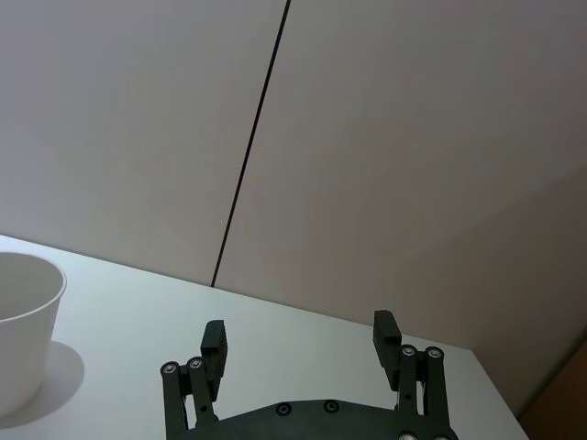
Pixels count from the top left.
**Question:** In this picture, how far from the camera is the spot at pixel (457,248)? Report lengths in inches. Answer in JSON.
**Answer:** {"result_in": 18.6}

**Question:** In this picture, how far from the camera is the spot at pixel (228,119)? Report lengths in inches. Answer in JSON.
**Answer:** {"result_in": 16.3}

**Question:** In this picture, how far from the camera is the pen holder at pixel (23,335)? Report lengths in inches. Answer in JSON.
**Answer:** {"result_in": 9.9}

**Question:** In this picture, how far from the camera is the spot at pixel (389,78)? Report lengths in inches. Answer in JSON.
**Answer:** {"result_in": 15.4}

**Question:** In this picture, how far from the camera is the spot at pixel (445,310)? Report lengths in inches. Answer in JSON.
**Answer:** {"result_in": 20.3}

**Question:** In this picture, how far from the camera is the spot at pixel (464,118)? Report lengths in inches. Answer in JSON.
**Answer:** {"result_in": 16.0}

